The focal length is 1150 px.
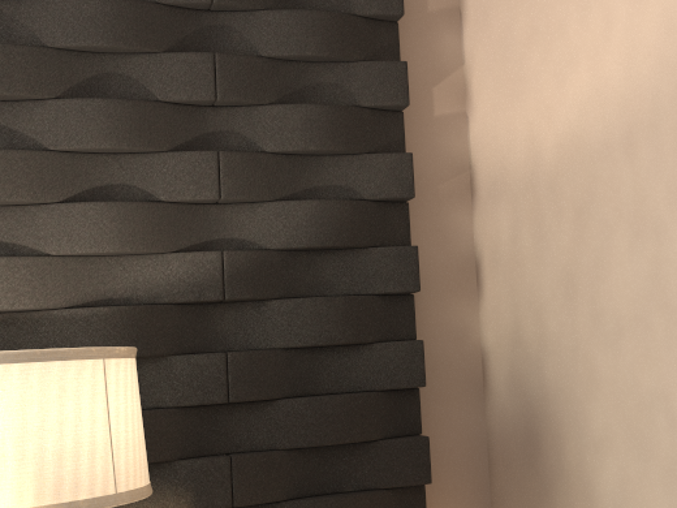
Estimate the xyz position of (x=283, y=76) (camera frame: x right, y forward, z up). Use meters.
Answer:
(-0.11, 2.44, 0.37)

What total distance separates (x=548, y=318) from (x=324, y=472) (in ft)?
1.87

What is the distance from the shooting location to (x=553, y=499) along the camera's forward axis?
2164 millimetres

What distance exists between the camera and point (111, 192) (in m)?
2.34

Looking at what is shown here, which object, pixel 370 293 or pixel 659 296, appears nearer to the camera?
pixel 659 296

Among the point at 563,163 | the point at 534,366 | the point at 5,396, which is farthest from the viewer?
the point at 534,366

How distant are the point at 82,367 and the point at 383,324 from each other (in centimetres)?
83

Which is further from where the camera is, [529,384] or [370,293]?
[370,293]

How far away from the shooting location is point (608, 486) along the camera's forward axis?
6.32 feet

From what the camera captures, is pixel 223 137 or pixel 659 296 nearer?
pixel 659 296

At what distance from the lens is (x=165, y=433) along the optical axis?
7.52 feet

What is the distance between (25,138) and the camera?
2.31 meters

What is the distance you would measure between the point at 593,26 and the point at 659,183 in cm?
36

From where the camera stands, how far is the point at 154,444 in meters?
2.28

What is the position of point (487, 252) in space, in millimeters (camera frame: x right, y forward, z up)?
(321, 2481, 4)

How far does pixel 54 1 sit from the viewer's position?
2.33 metres

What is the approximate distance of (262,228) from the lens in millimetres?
2388

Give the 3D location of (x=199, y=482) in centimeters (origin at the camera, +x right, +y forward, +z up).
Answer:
(-26, 229, -43)

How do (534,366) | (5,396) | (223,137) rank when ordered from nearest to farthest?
1. (5,396)
2. (534,366)
3. (223,137)

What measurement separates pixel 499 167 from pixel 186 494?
89cm

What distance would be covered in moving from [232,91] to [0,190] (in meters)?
0.46

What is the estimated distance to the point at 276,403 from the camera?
2354 mm

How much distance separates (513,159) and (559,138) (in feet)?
0.77
